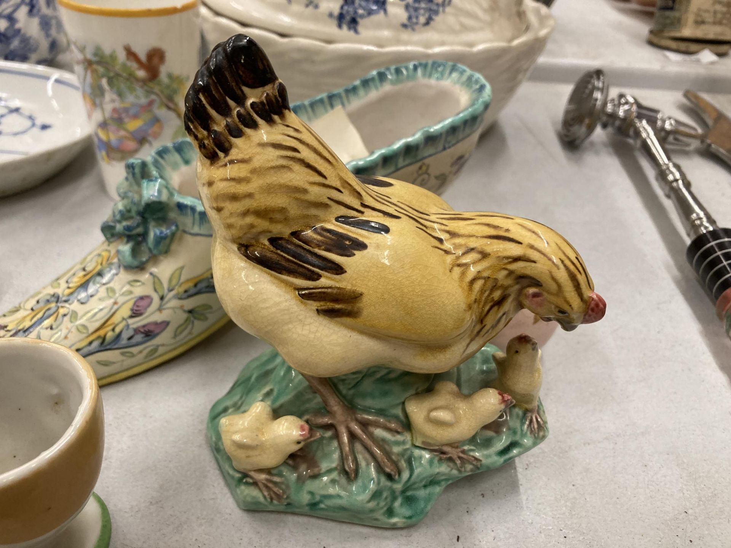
From the viewpoint of this photo, the green textured base located at x=371, y=479 is 25.6 centimetres away.
From the viewpoint of this photo, the ceramic hen figurine located at x=356, y=250 is 22.5 centimetres away.
The longest visible dimension of the green textured base located at x=371, y=479 is 10.8 centimetres.
Between the ceramic hen figurine located at x=356, y=250 and the green textured base located at x=371, y=479, the distance is 7.8 centimetres.
At full length, the ceramic hen figurine located at x=356, y=250 measures close to 12.5 centimetres.
